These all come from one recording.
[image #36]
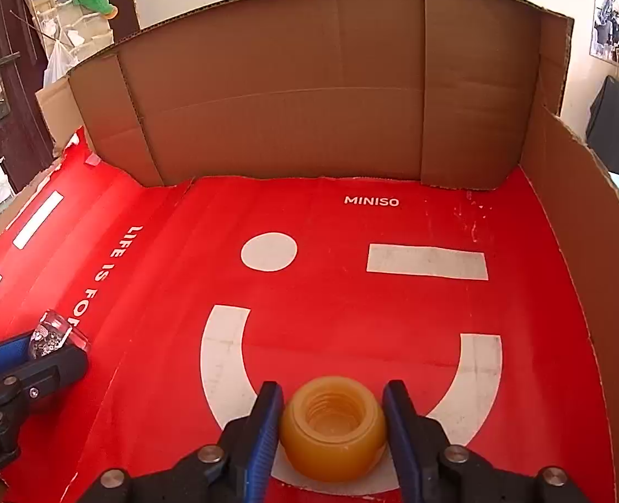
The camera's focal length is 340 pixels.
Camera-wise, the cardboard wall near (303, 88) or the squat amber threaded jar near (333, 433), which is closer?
The squat amber threaded jar.
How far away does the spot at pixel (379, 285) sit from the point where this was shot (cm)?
16.7 cm.
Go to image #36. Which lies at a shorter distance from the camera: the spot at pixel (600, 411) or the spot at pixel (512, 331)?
The spot at pixel (600, 411).
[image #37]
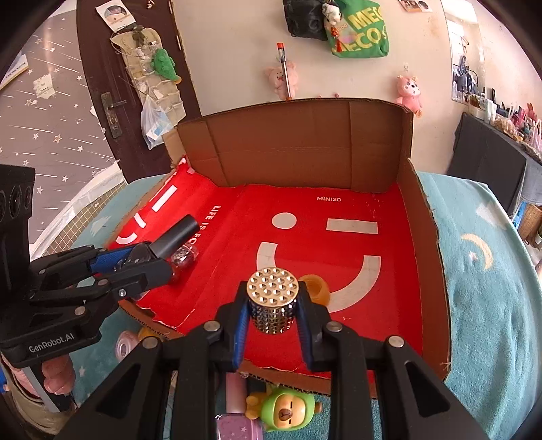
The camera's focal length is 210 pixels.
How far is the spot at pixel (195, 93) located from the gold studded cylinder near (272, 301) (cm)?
164.1 cm.
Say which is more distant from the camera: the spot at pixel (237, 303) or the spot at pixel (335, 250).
The spot at pixel (335, 250).
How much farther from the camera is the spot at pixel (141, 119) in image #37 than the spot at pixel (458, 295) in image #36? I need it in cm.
68.8 cm.
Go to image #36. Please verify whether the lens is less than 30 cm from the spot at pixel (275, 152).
Yep.
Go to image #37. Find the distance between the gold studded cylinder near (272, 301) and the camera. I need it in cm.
9.3 cm.
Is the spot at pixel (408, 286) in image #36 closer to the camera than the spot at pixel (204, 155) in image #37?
Yep.
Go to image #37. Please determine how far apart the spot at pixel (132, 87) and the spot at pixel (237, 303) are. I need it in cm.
126.3 cm.
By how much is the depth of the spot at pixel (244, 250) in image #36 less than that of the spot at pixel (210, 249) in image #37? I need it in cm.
6.2 cm.
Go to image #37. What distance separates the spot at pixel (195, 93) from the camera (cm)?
119.9 cm.
